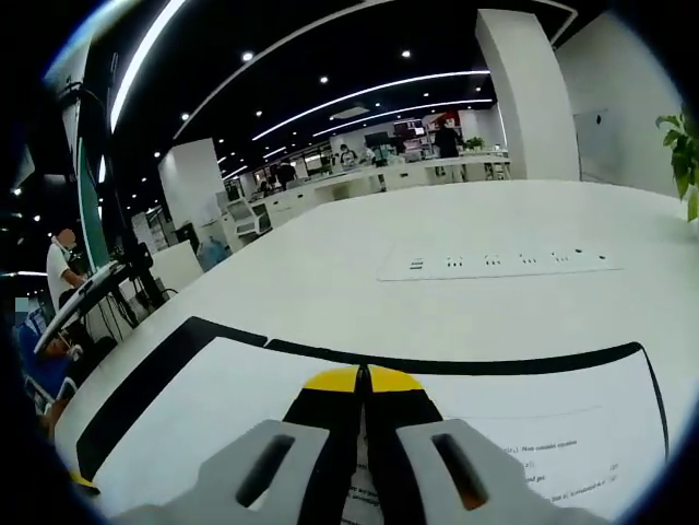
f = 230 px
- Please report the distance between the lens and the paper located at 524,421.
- Roughly 6.5 centimetres.
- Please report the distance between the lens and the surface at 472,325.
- Roughly 14.7 centimetres.
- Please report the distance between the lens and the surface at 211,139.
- Roughly 361.0 centimetres.
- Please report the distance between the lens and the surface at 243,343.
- Roughly 18.7 centimetres.
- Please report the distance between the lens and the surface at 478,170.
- Roughly 373.8 centimetres.
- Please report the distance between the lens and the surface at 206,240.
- Roughly 363.3 centimetres.
